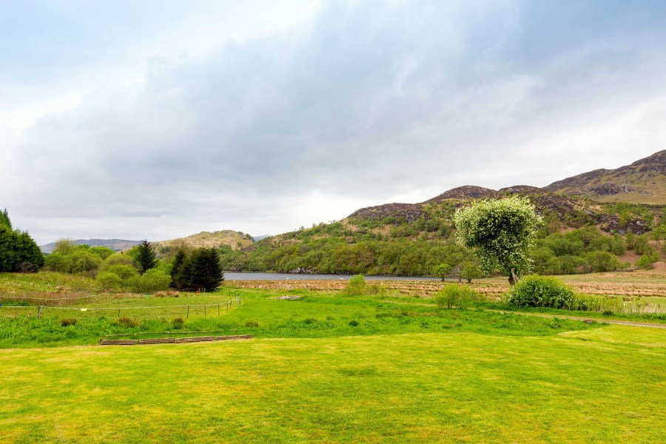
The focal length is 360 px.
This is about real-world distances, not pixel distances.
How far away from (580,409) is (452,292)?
23.9 meters

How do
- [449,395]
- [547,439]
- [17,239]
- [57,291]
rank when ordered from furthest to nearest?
[17,239], [57,291], [449,395], [547,439]

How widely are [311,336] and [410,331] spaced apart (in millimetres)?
5771

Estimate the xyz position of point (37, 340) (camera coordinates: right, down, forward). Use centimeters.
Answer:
(-1463, 584, 1803)

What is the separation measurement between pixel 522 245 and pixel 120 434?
118ft

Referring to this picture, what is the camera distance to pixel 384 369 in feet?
41.0

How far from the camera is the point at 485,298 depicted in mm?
37969

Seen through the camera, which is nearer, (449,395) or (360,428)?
(360,428)

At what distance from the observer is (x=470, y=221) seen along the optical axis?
36.1 m

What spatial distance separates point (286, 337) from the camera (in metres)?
19.5

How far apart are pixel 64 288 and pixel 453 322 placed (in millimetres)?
47829

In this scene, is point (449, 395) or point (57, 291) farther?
point (57, 291)

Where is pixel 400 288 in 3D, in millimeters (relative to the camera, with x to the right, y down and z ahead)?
(11400, 11276, 61344)

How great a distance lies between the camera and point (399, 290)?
55344 mm

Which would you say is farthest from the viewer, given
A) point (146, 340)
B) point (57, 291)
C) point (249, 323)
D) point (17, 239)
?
point (17, 239)

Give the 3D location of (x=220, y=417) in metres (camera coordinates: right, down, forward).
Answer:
(-2.65, 4.59, 8.55)

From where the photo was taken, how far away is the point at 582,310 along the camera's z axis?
28609 millimetres

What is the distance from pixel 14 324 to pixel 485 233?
120 feet

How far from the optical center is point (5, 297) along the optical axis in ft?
116

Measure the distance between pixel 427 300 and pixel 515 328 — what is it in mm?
18073

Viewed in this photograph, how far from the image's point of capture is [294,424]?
813cm

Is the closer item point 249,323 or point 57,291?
point 249,323

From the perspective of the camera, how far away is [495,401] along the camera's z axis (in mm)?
9438
